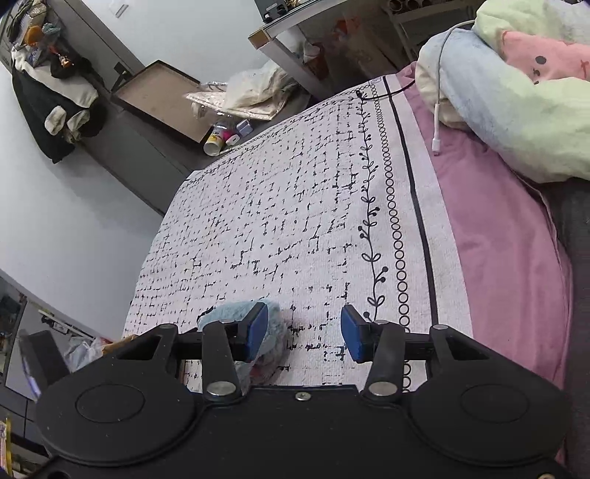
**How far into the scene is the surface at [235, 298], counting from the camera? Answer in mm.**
360 mm

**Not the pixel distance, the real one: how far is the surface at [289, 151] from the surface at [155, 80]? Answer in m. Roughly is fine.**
0.78 m

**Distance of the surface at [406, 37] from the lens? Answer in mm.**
613 mm

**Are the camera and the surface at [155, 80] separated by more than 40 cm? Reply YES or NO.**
YES

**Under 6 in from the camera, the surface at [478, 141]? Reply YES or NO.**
NO

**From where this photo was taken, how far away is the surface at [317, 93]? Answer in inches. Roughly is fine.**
28 in

